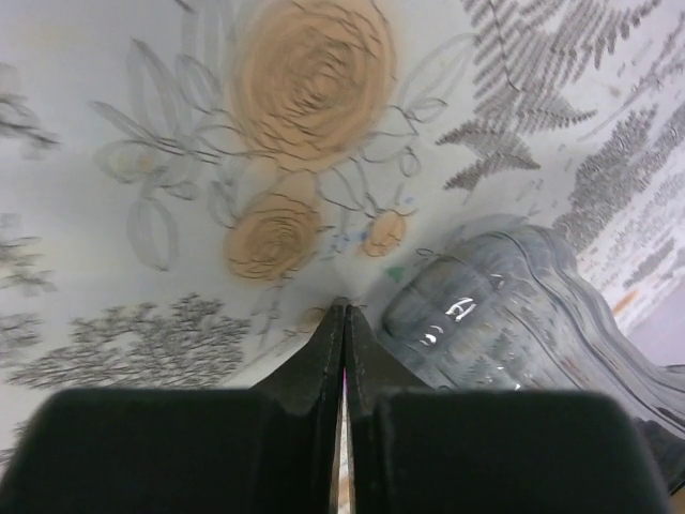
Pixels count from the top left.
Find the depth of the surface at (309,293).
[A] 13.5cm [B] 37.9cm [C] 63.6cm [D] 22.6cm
A

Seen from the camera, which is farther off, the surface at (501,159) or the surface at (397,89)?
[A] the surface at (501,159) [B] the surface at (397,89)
A

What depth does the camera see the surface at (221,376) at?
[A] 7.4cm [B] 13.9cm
B

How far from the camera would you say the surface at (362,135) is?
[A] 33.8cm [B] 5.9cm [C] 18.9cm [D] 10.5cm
D

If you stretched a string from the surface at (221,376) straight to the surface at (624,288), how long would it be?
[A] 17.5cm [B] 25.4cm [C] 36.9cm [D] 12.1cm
C

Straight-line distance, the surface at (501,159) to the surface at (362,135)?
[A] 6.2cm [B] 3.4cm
A

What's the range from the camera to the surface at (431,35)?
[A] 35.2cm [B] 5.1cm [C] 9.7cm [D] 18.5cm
C

